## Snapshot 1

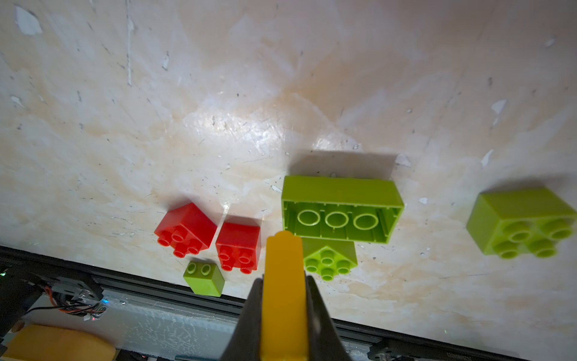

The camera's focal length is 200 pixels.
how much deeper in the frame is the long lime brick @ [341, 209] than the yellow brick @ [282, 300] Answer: approx. 42 millimetres
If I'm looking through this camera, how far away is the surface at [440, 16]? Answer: approx. 76 millimetres
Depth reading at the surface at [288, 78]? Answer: approx. 96 millimetres
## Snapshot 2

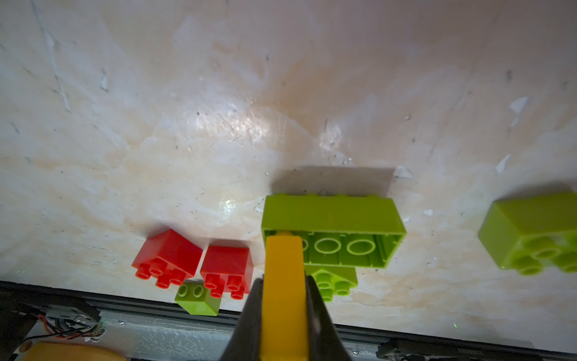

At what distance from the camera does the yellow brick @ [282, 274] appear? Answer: approx. 78 millimetres
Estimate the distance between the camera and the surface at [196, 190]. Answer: approx. 115 millimetres
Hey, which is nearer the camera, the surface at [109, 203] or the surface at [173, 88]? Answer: the surface at [173, 88]
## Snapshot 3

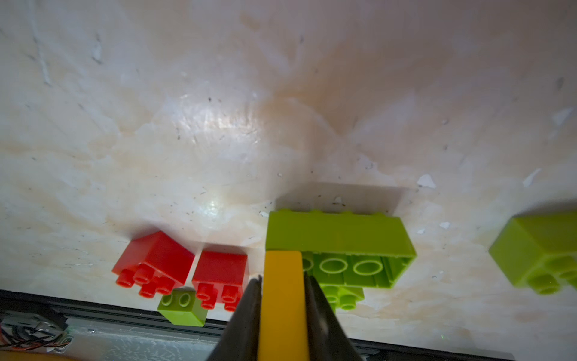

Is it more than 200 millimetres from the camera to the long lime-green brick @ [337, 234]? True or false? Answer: false
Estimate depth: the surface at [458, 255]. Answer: approx. 123 millimetres
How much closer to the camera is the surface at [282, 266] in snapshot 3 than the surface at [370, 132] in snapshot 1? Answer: 26 millimetres
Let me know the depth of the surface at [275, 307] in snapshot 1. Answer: approx. 70 millimetres
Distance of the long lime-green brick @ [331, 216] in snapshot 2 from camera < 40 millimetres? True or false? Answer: false
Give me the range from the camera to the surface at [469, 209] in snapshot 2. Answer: approx. 109 millimetres
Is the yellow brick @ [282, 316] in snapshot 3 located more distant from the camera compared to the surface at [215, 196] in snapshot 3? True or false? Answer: false
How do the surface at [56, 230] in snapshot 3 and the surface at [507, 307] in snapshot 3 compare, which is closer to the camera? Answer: the surface at [56, 230] in snapshot 3
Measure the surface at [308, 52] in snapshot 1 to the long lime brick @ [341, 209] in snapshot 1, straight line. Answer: approx. 76 millimetres
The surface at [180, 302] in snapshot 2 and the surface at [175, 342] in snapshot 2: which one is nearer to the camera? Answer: the surface at [180, 302] in snapshot 2
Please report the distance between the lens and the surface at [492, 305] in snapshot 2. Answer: approx. 182 millimetres
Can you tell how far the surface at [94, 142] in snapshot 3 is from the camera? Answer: approx. 87 millimetres
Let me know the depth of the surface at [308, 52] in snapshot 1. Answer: approx. 88 millimetres
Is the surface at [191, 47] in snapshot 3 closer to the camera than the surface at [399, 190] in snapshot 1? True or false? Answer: true
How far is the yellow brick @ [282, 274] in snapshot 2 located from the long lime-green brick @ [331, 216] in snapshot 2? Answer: approx. 35 millimetres
